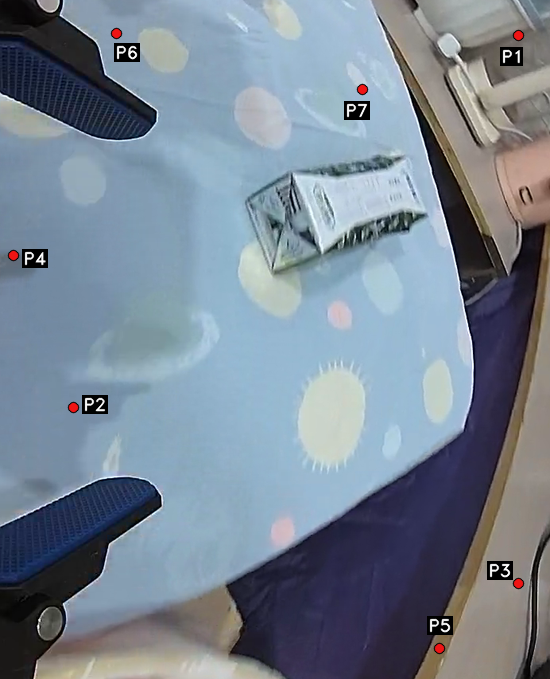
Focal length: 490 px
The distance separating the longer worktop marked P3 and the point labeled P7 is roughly forty-nine centimetres.
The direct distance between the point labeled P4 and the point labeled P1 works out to eighty centimetres.
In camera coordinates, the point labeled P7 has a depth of thirty-eight centimetres.
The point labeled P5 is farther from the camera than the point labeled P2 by eleven centimetres.
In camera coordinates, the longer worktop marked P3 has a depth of forty-one centimetres.
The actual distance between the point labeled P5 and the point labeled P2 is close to thirty-one centimetres.
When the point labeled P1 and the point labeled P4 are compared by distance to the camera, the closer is the point labeled P4.
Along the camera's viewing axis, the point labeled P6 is twenty-two centimetres out.
